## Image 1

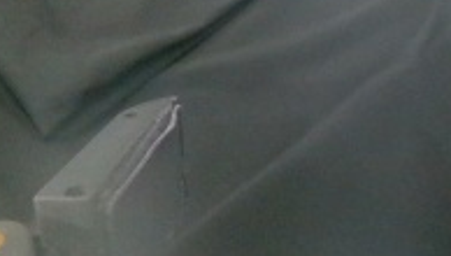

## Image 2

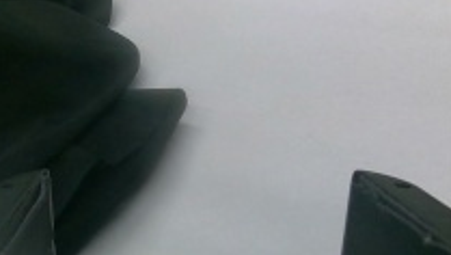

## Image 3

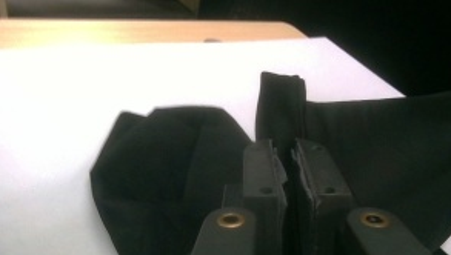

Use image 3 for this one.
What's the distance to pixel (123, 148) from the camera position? Roughly 11 in from the viewpoint.
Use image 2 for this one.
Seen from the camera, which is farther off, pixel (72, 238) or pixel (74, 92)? Farther: pixel (74, 92)
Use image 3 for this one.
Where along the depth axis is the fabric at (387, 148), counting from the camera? Its depth is about 8 in.
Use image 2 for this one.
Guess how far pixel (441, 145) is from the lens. About 8 in from the camera.
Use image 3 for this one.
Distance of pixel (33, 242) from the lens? 8 in from the camera.
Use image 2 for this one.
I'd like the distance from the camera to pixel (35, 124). 8 in or so.
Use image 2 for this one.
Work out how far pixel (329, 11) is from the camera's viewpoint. The camera is 12 in from pixel (329, 11).
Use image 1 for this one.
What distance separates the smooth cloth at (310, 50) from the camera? The depth is 7 in.
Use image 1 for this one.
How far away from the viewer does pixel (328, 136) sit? Approximately 6 in.
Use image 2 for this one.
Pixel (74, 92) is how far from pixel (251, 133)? Approximately 3 in.
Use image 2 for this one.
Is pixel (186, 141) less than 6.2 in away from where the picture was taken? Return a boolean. false
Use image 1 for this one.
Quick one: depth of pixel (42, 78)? About 8 in from the camera.
